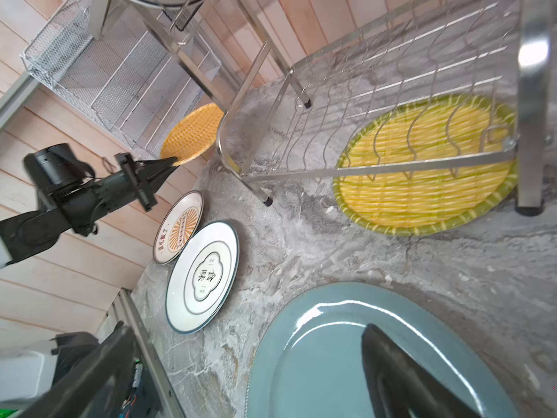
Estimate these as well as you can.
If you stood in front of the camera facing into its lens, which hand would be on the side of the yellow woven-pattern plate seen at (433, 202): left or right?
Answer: left
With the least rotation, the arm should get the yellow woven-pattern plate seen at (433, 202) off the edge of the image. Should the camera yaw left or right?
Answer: left
